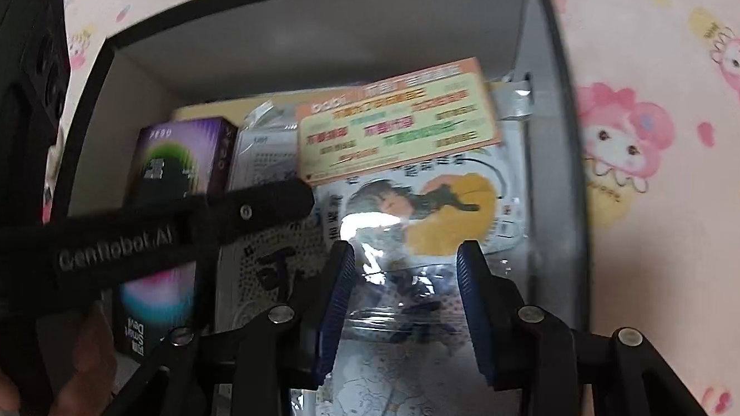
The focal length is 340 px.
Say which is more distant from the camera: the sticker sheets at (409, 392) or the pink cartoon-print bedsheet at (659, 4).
pink cartoon-print bedsheet
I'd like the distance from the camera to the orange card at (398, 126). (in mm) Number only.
171
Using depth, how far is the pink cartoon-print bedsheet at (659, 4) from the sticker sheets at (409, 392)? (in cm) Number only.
32.5
